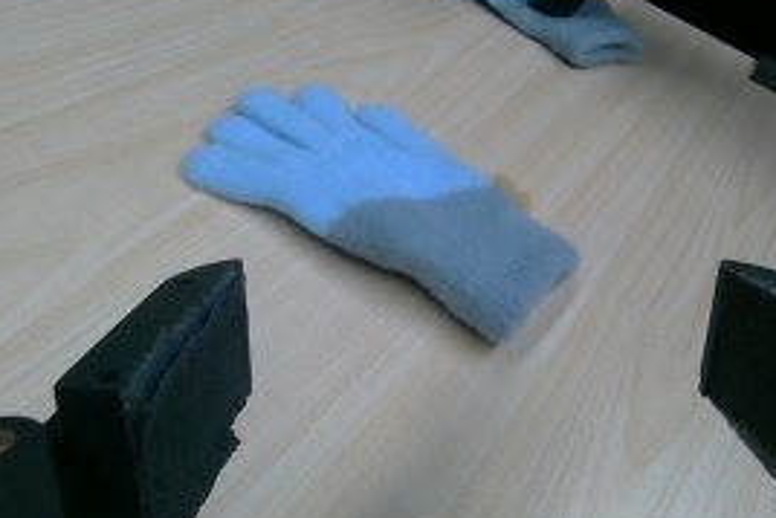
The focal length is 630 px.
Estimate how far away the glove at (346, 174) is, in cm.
22.5
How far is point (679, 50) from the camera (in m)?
0.401
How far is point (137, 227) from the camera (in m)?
0.192
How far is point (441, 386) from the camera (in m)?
0.183
